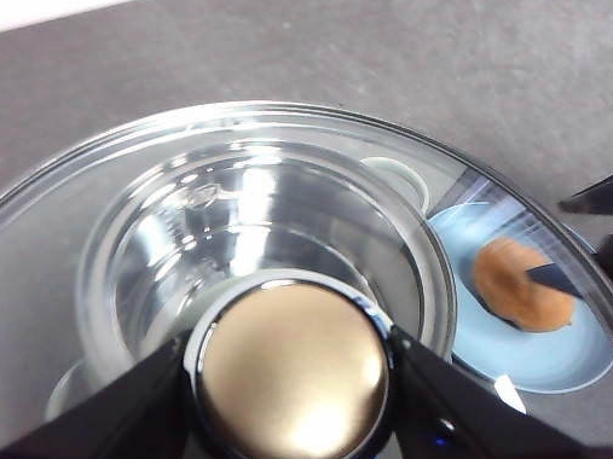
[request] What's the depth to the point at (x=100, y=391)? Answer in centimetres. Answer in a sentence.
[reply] The camera is separated from the point at (x=100, y=391) by 9.5 centimetres.
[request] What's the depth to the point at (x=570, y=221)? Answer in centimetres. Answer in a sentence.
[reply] The camera is separated from the point at (x=570, y=221) by 59.5 centimetres.
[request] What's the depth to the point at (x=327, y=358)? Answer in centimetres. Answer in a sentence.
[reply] The camera is separated from the point at (x=327, y=358) by 10.6 centimetres.
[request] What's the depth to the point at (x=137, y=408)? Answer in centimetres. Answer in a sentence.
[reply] The camera is separated from the point at (x=137, y=408) by 9.0 centimetres.
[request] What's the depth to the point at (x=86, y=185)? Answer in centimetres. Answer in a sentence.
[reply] The camera is separated from the point at (x=86, y=185) by 17.2 centimetres.
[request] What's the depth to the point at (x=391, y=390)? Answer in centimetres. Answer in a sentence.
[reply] The camera is separated from the point at (x=391, y=390) by 11.1 centimetres.
